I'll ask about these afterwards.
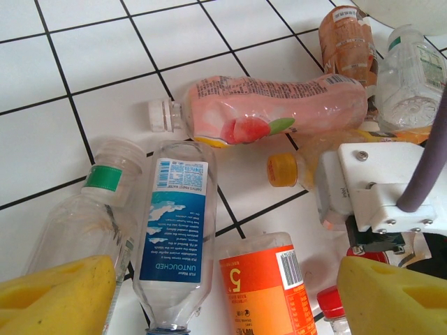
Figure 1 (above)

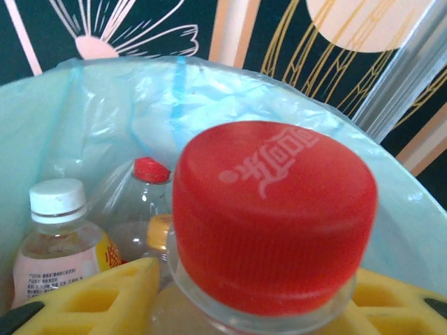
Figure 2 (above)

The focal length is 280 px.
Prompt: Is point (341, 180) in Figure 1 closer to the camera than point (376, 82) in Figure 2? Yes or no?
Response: yes

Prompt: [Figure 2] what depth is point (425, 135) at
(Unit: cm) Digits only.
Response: 37.2

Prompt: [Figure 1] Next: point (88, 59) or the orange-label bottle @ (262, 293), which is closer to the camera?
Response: orange-label bottle @ (262, 293)

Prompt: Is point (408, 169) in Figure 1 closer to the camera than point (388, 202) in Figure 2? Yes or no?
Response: yes

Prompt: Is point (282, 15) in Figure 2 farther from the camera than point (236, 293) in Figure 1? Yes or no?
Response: yes

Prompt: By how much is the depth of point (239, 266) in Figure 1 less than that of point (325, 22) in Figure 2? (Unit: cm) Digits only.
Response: 12.3

